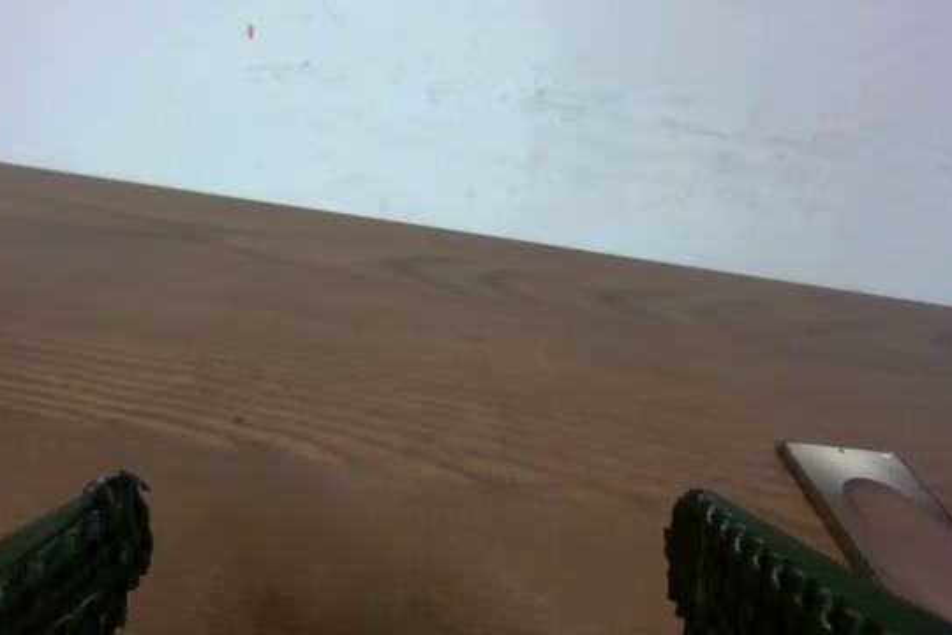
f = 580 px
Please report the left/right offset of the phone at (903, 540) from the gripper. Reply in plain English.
Estimate: 0.280 m right.
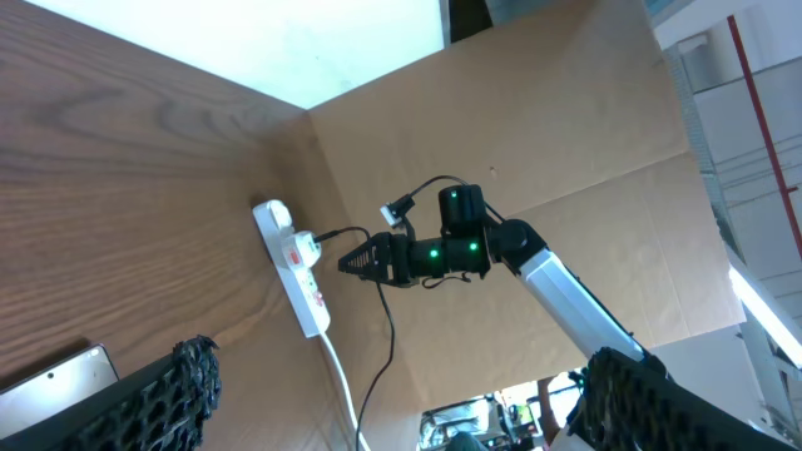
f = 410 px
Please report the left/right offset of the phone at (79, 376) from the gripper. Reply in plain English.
Estimate: 0.214 m left.
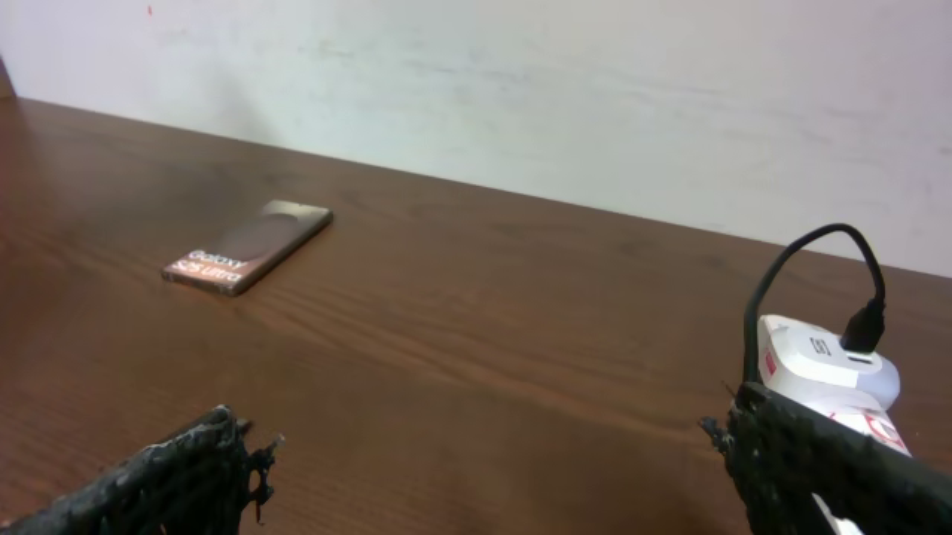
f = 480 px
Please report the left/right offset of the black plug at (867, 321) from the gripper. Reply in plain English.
Estimate: 0.241 m right.
